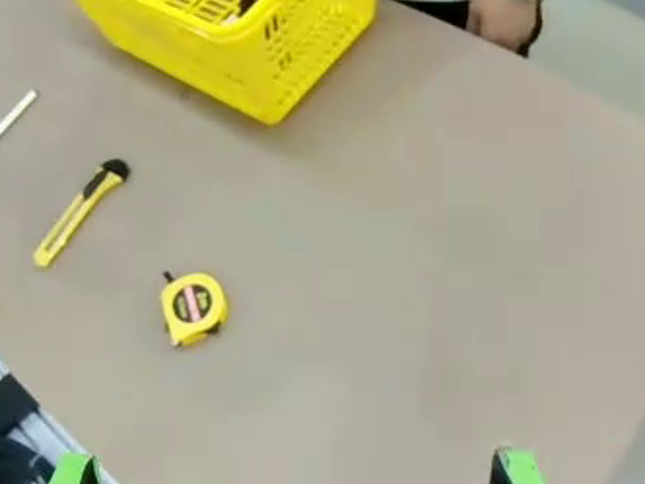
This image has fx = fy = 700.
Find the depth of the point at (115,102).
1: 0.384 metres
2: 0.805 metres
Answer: 2: 0.805 metres
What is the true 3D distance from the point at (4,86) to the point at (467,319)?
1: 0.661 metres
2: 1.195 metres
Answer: 1: 0.661 metres
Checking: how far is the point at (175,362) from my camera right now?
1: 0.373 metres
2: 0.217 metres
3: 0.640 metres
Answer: 3: 0.640 metres
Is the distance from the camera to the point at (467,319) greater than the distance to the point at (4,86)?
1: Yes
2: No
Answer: 2: No
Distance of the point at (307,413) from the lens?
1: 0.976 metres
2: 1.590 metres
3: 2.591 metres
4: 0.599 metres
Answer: 4: 0.599 metres
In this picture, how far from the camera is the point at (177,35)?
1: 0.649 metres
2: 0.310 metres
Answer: 1: 0.649 metres
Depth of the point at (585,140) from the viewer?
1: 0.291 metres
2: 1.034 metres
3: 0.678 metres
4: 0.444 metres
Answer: 3: 0.678 metres
